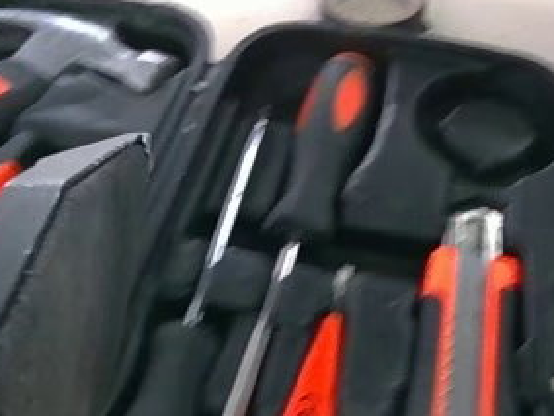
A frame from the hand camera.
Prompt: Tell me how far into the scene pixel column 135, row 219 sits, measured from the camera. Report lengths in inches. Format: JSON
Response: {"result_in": 4.0}

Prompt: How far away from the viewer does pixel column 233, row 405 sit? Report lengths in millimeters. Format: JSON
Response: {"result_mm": 220}

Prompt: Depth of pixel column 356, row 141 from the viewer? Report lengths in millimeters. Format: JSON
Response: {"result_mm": 277}

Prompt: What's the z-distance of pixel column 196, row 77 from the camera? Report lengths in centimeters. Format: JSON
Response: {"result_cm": 29.7}

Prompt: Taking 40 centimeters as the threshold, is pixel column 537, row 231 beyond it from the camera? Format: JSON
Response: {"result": false}

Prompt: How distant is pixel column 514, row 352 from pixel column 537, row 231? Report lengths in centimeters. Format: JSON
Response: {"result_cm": 4.2}

